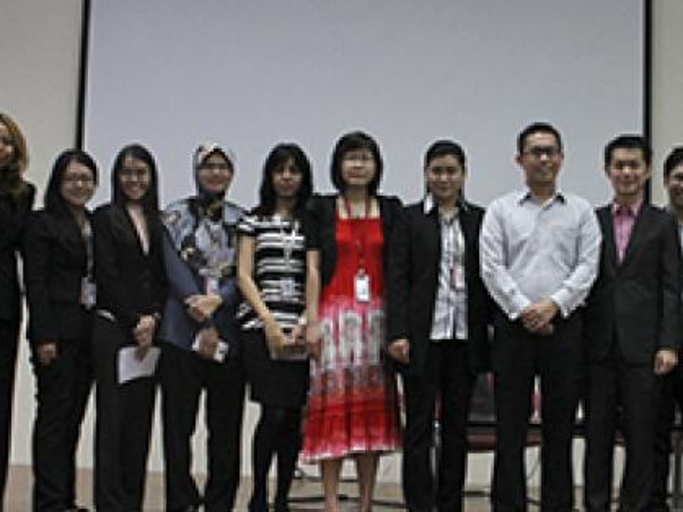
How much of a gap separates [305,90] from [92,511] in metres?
2.85

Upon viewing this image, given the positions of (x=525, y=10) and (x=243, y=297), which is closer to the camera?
(x=243, y=297)

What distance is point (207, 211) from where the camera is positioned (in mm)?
3887

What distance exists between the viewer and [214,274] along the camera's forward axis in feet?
12.5

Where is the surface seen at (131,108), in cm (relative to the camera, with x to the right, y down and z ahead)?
(-118, -83, 660)

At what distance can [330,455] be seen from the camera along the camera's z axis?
11.8ft

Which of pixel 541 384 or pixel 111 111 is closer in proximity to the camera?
pixel 541 384

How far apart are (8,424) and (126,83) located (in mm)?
3106

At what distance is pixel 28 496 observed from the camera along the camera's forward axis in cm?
483

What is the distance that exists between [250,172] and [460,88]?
1.25 m

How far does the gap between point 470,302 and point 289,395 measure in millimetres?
644

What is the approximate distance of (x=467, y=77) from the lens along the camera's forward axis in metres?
6.28

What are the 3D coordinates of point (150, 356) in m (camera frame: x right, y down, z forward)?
(-0.63, 0.33, 3.85)

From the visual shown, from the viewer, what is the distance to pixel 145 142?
658cm

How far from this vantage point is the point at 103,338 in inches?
151

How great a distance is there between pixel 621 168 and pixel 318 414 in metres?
1.23

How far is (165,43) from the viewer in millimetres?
6595

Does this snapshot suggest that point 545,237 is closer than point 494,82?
Yes

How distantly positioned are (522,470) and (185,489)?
1.13 meters

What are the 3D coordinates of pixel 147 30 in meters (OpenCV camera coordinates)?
(-1.09, -1.27, 6.62)

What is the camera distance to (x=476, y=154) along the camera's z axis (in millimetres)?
6221
